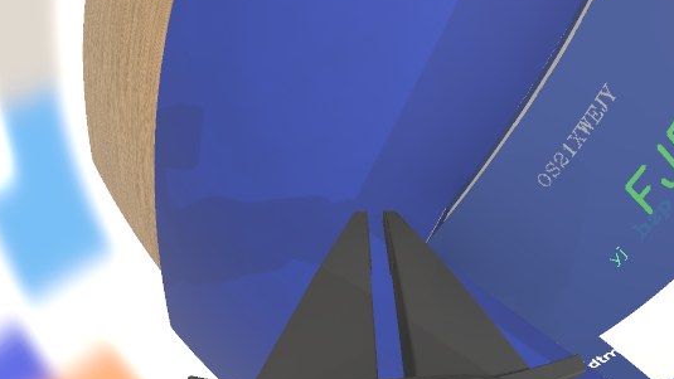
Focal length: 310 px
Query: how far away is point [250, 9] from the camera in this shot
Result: That's 146mm.
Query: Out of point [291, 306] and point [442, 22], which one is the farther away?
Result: Point [291, 306] is the farther one.
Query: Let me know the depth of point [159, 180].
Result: It's about 309mm away.
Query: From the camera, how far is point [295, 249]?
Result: It's about 211mm away.
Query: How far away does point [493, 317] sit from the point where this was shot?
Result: Estimated at 143mm.
